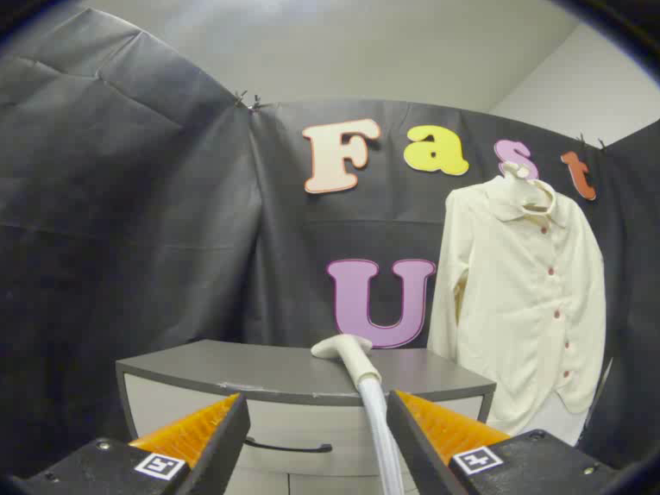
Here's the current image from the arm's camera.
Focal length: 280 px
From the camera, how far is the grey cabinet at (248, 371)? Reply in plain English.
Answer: The grey cabinet at (248, 371) sits about 0.347 meters away.
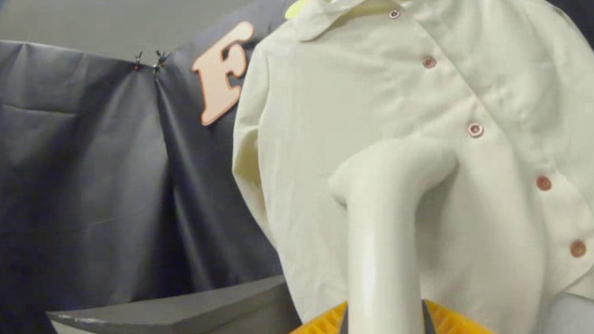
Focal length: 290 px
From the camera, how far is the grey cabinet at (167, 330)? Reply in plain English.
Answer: The grey cabinet at (167, 330) sits about 0.145 meters away.
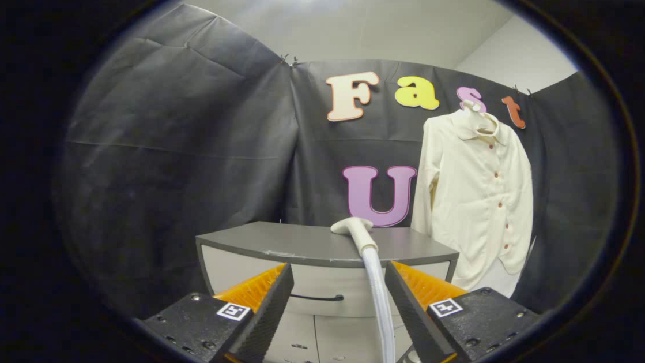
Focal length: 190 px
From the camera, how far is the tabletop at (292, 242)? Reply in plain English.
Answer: The tabletop at (292, 242) sits about 0.371 meters away.
